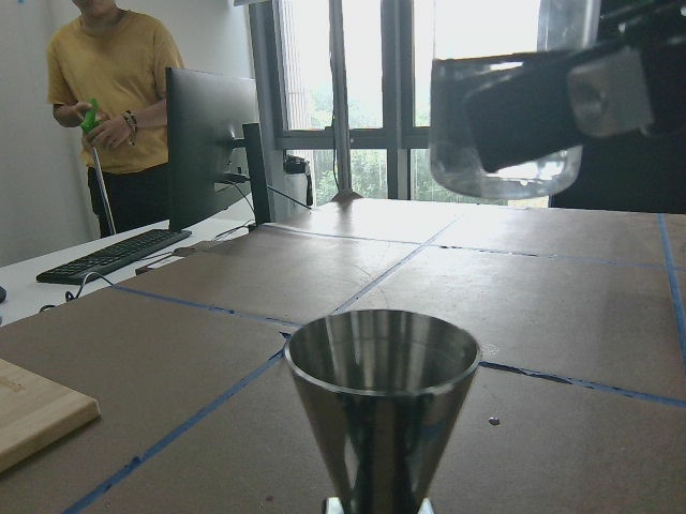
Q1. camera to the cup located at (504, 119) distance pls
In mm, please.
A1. 121

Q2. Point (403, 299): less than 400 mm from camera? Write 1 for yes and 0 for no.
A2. 0

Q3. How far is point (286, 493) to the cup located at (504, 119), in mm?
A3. 328

